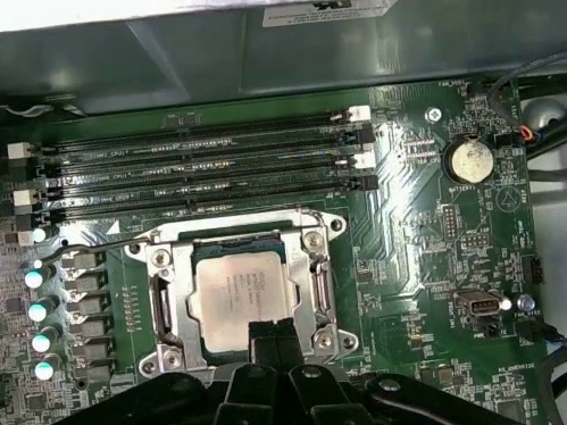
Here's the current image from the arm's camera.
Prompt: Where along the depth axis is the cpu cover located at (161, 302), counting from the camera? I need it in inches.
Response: 8.1 inches or so.

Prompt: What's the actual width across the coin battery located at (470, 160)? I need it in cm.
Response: My estimate is 2.3 centimetres.

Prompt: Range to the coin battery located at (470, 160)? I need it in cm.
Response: 20.8 centimetres or so.

